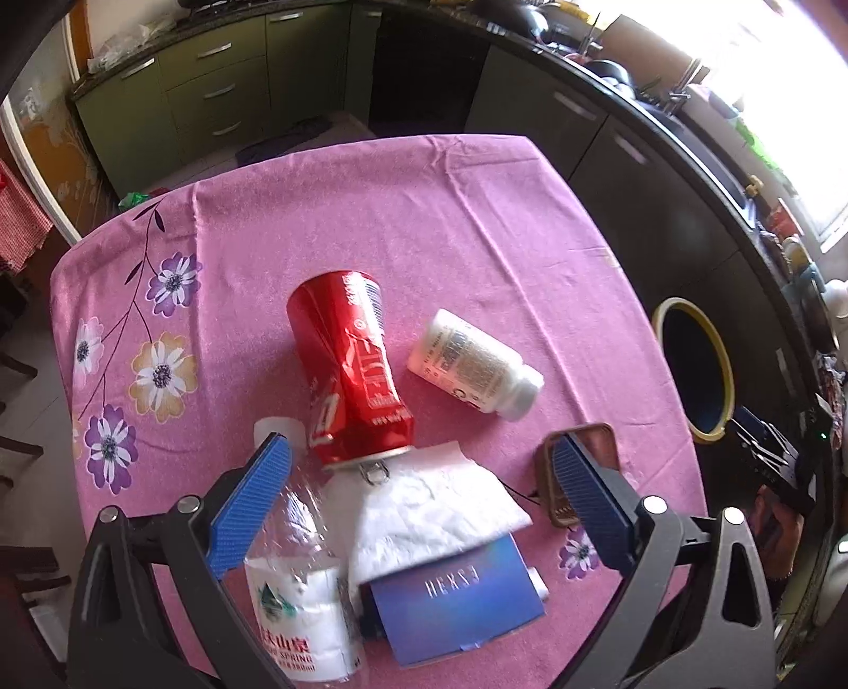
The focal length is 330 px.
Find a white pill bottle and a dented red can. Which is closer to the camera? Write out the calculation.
White pill bottle: at (475, 363), depth ≈ 19.4 cm
Dented red can: at (353, 371), depth ≈ 15.6 cm
Depths: 15.6 < 19.4
Closer: dented red can
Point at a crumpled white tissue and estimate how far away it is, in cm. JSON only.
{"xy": [430, 509], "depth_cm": 15.1}
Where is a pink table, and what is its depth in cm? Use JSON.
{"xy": [477, 223], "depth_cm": 30.0}
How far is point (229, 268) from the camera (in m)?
0.238
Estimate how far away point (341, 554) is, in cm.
13.8
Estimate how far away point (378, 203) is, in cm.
28.9
